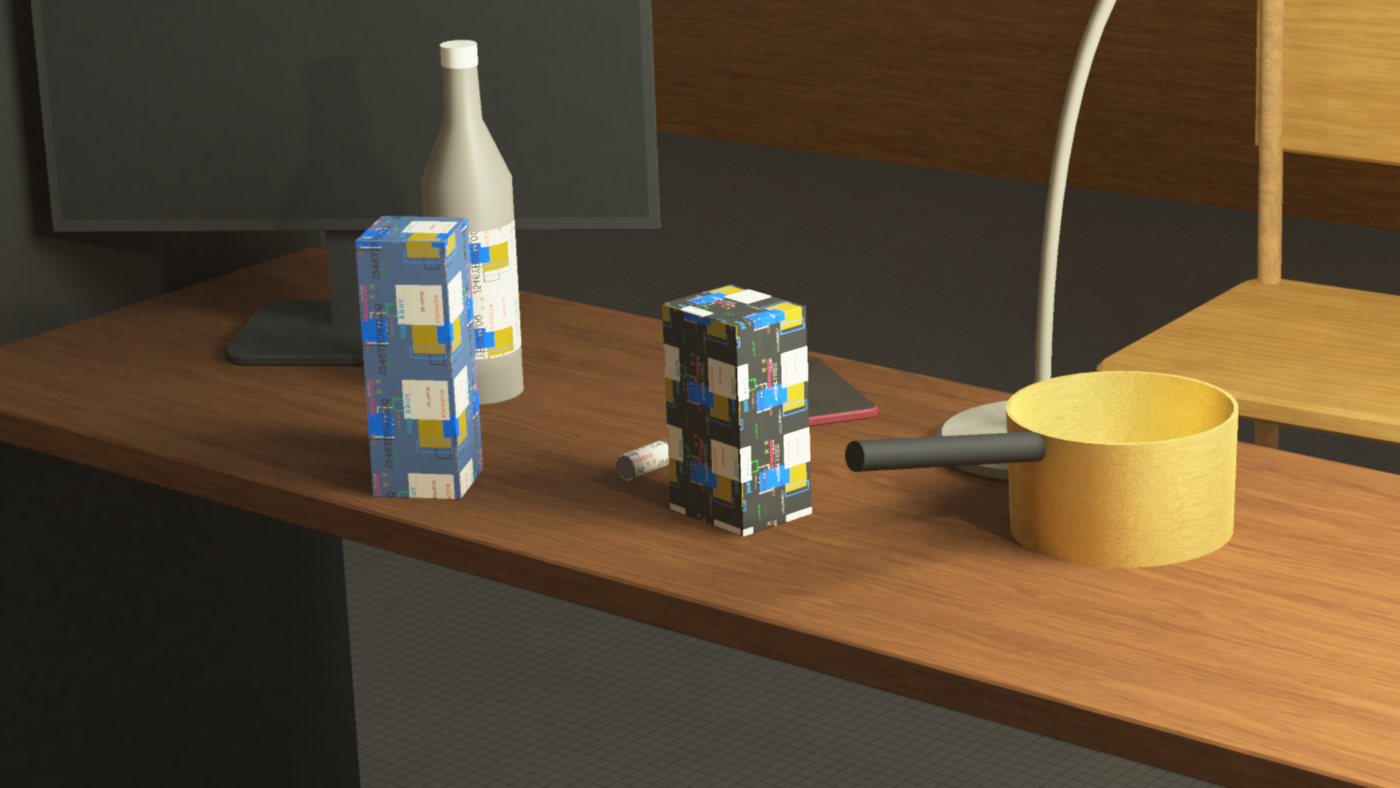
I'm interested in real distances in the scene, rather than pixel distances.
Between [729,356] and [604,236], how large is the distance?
3591mm

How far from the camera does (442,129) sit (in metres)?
2.86

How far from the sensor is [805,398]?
8.495ft

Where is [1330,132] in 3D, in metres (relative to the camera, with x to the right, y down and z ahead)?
(0.732, -0.304, 4.005)

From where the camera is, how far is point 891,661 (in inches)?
92.73

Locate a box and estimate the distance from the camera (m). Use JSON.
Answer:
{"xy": [737, 409], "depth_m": 2.548}

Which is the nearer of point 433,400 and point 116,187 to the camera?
point 433,400

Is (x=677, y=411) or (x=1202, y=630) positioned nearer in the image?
(x=1202, y=630)

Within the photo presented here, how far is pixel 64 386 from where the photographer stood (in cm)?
299.2

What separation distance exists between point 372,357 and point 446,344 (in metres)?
0.06

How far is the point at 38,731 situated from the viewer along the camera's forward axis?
322.7 cm

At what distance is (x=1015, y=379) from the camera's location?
207.09 inches

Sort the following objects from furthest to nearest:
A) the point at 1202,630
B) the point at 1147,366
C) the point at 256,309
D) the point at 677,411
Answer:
the point at 1147,366 > the point at 256,309 > the point at 677,411 > the point at 1202,630

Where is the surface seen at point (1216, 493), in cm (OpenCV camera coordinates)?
(37.5, 7.2, 250.1)

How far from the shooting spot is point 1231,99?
19.952ft

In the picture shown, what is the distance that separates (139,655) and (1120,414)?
1122 millimetres

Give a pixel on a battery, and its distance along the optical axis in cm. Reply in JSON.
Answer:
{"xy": [643, 460], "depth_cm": 270.5}

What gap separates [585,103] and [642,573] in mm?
621

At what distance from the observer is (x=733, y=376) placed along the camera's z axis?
254.3cm
